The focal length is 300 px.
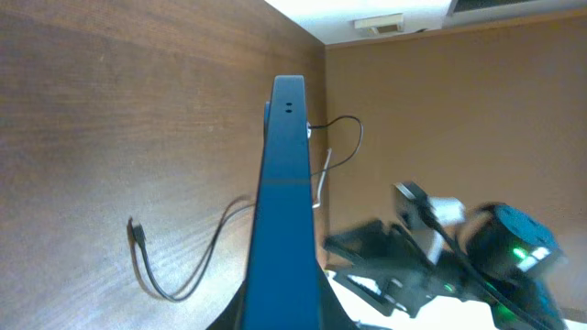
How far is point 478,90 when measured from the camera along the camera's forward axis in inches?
34.56

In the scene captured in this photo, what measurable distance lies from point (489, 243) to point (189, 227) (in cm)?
37.2

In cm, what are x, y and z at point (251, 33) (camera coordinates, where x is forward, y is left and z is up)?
(57.7, 8.2, 25.7)

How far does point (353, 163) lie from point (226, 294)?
0.695 metres

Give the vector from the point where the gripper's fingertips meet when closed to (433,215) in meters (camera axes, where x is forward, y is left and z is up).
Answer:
(0.211, -0.145, -0.018)

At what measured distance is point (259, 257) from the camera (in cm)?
7.3

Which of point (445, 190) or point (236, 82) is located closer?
point (236, 82)

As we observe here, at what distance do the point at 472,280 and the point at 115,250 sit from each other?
395mm

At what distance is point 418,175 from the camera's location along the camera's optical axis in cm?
97.9

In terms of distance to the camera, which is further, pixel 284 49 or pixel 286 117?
pixel 284 49

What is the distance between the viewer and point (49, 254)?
0.258 m

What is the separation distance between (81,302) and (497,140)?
3.341ft

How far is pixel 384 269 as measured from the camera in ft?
0.982

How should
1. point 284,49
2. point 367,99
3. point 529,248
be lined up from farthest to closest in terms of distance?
point 367,99
point 284,49
point 529,248

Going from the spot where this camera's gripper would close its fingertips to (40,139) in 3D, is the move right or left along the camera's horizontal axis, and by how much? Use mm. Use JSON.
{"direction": "left", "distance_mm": 216}

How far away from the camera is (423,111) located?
3.104ft

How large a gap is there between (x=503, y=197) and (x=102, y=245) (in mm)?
1009

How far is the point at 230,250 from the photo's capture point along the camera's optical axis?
51.8 cm

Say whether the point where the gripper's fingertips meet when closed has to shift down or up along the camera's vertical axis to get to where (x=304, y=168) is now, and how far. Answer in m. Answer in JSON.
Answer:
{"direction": "up", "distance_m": 0.033}

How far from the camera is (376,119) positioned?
3.328 ft

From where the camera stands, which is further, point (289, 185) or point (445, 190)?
point (445, 190)

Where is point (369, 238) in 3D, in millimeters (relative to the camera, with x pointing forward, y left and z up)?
(364, -92, -89)

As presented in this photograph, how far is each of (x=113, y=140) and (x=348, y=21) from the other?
69.7 centimetres

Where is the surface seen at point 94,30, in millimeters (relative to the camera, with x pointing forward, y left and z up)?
(293, 198, 134)

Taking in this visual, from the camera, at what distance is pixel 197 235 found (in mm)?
438

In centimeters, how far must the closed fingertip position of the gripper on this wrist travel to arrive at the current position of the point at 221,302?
46.0

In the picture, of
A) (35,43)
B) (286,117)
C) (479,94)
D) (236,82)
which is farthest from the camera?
(479,94)
